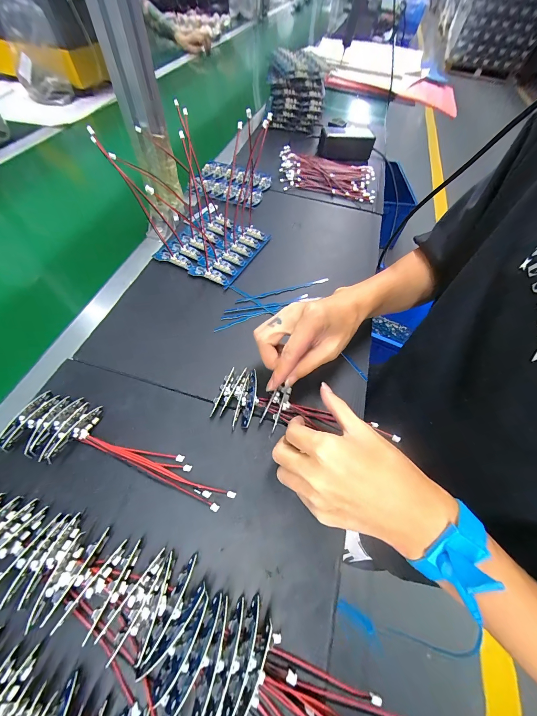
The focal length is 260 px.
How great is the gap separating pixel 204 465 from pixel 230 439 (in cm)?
3.6

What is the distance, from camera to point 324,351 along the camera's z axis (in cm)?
26.7

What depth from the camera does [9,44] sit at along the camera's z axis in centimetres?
66.2

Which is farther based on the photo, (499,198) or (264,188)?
(264,188)

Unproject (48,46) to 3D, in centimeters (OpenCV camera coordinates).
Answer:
(-57.4, -81.2, 67.8)

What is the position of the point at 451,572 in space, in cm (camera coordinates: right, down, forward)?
(11.5, 13.5, 16.3)

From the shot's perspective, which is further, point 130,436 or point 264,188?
point 264,188

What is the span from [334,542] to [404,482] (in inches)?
4.08

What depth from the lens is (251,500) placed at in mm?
258

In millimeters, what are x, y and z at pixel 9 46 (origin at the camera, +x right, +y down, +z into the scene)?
(-660, -793, 662)

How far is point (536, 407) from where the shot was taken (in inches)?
7.48

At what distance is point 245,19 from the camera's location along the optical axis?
1373 mm

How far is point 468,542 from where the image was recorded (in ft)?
0.548

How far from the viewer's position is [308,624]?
0.706ft

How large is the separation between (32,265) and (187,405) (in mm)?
777

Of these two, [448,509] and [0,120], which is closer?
[448,509]

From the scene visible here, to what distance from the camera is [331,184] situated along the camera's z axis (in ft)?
1.886

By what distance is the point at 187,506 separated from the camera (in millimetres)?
254

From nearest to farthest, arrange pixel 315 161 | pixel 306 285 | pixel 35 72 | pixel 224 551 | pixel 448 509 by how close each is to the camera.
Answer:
pixel 448 509, pixel 224 551, pixel 306 285, pixel 315 161, pixel 35 72

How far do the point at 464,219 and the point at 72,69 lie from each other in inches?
41.07

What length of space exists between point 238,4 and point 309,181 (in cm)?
169.7

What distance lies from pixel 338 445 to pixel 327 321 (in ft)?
0.377

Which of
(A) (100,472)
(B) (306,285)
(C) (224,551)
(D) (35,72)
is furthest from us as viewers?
(D) (35,72)
